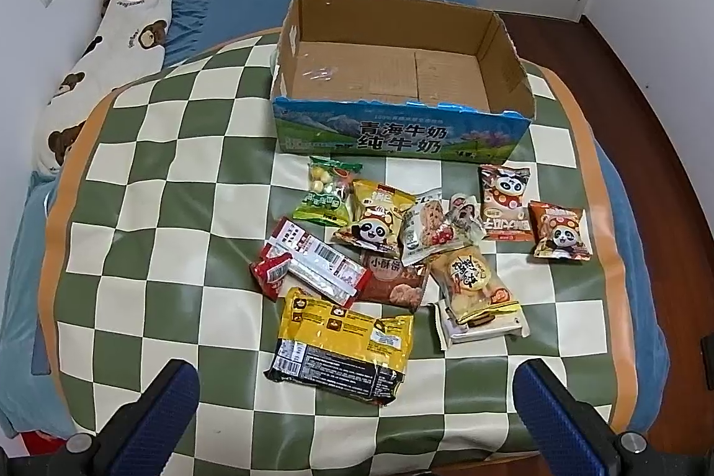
1. Is the yellow-and-black packet at x=344, y=347 over 4.1 cm wide?
Options: Yes | No
Yes
2. Getting the red-and-white packet at x=306, y=266 to the orange panda packet at x=561, y=233 means moving it which way on screen, right or left?
Options: left | right
right
3. Someone wants to drag the orange panda packet at x=561, y=233 to the yellow-and-black packet at x=344, y=347. Do they drag it right or left in the picture?
Options: left | right
left
4. Hey, can you tell me if the red-and-white packet at x=306, y=266 is wider than 9 cm?
Options: No | Yes
No
